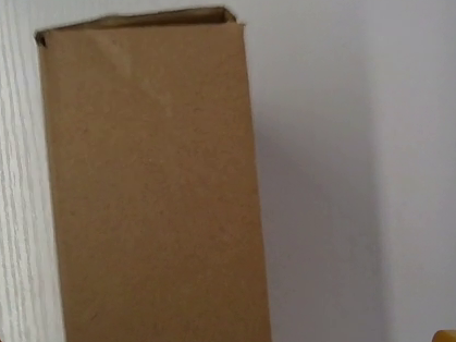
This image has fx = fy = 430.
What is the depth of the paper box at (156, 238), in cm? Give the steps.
True size ≈ 4.0 cm
Endpoints: (56, 248), (261, 228)
Size in the image = √((261 - 56)² + (248 - 228)²) = 206 px
Distance from the camera = focal length · true size / size in the image = 430 · 4.0 / 206 = 8.3 cm
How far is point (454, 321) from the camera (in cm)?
18.7
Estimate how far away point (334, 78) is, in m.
0.186
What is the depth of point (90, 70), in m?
0.083
